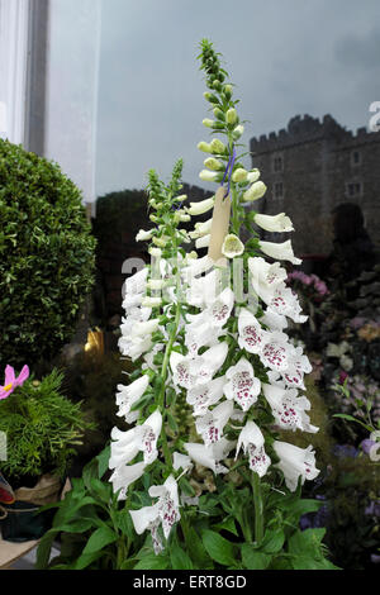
- the camera and the green leaf located at x=218, y=548 less than 50 cm apart? Answer yes or no.
- no
- the camera and the flower arrangement located at x=207, y=385 less than 30 cm apart? Answer yes or no.
- no
- the camera and the bell-shaped white flower located at x=158, y=512 less than 130 cm apart? Answer yes or no.
- yes
- the camera and the spot at x=162, y=389 less than 35 cm apart? Answer yes or no.
- no
- the camera and the spot at x=370, y=61 less than 50 cm apart? Answer yes or no.
- no
- the camera and the spot at x=327, y=380 less than 70 cm apart? Answer yes or no.
- no
- Say the depth of the spot at x=371, y=138. Report lengths in centimetres.
- 90.4 cm
- Measure the straight-line distance from the green leaf located at x=218, y=548 to the bell-shaped white flower located at x=158, y=512. Report lengths in centimetres.
- 7.4 cm
